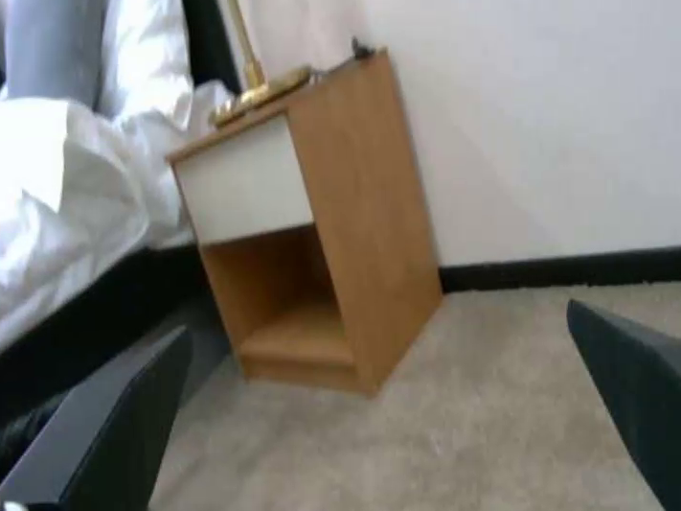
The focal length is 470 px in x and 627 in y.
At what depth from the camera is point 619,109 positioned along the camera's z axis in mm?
772

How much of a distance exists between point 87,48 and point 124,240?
0.42m

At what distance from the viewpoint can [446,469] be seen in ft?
2.21

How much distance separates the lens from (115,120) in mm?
1158

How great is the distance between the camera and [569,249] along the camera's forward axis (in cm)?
89.5

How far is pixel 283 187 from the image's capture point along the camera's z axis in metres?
0.84

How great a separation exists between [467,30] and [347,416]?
58.5 centimetres

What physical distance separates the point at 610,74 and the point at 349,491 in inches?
25.71

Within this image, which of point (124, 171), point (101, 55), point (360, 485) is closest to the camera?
point (360, 485)

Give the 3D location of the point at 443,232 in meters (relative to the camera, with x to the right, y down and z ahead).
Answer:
(0.232, -0.038, 1.058)

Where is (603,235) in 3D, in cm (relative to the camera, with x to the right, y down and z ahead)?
(47.8, -2.7, 84.9)

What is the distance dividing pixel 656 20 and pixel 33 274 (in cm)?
107.9

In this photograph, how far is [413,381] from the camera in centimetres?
87.3

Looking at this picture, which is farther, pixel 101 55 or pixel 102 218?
pixel 101 55

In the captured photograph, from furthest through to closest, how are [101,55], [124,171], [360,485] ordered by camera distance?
[101,55]
[124,171]
[360,485]

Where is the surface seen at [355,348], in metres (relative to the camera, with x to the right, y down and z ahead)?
(0.029, 0.128, 0.864)

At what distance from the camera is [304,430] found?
882mm

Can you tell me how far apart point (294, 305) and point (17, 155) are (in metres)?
0.62

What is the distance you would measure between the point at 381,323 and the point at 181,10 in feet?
2.67

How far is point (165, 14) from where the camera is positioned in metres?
1.20

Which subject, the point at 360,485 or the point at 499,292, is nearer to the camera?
the point at 360,485

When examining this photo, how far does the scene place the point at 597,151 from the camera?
814 millimetres
